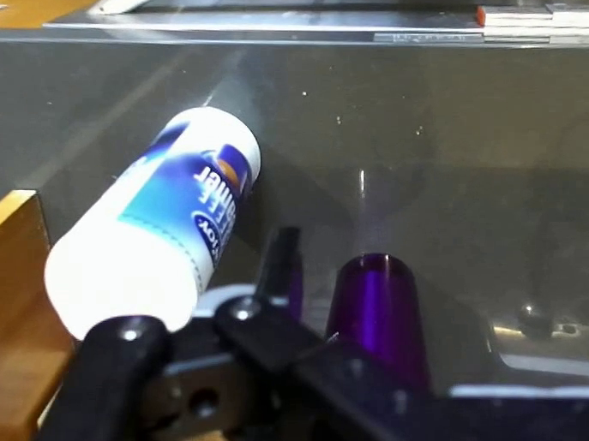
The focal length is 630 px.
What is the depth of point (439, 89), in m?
0.45
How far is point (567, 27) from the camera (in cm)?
45.7
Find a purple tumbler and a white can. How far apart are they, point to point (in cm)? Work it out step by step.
Purple tumbler: at (374, 308), depth ≈ 45.3 cm
White can: at (134, 259), depth ≈ 30.7 cm
Difference across the image ≈ 13.2 cm
Depth difference = 45.3 - 30.7 = 14.6 cm
Straight-line distance = √(difference across the image² + depth difference²) = √(13.2² + 14.6²) = 19.7 cm
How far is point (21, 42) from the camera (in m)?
0.45
